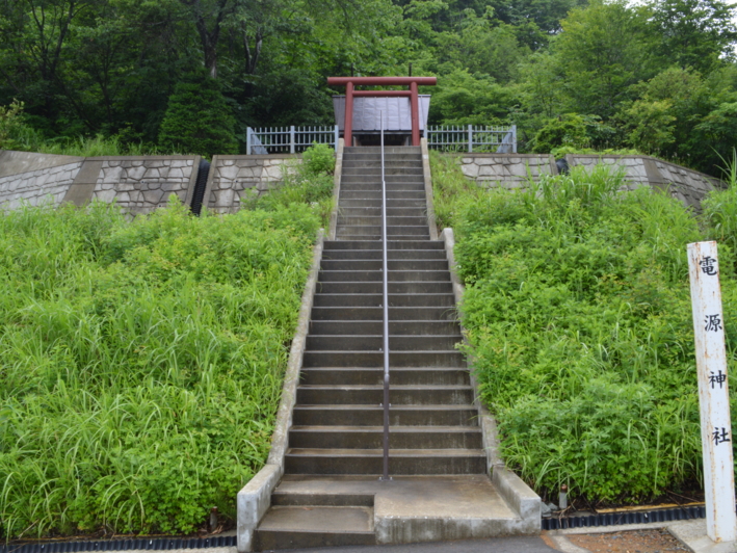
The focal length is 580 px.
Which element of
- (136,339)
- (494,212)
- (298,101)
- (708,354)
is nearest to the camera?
(708,354)

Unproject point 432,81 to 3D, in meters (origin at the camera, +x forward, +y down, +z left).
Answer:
(13.46, -4.55, -1.51)

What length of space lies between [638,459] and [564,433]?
51 centimetres

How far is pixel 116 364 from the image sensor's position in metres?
5.19

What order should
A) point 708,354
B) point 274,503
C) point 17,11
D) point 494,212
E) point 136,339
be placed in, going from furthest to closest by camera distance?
point 17,11 > point 494,212 > point 136,339 > point 274,503 > point 708,354

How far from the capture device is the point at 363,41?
58.0ft

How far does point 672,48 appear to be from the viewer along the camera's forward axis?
64.6 feet

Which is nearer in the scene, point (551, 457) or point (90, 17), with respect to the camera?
point (551, 457)

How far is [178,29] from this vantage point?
49.9 ft

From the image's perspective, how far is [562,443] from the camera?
4.06 metres

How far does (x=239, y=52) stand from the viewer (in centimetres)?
1931

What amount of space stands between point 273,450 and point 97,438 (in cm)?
131

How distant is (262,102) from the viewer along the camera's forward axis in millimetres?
17803

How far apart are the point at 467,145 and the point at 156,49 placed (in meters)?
8.36

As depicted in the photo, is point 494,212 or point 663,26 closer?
point 494,212

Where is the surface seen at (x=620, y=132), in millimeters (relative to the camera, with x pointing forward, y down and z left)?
(15309, -3855, -6736)

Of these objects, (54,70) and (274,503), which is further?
(54,70)

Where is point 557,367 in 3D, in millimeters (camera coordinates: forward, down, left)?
(4768, 756, -1574)

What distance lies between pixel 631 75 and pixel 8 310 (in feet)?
58.5

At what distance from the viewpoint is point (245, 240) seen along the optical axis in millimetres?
7195

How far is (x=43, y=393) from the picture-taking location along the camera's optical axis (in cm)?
491

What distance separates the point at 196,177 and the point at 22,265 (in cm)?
479

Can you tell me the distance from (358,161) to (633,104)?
328 inches
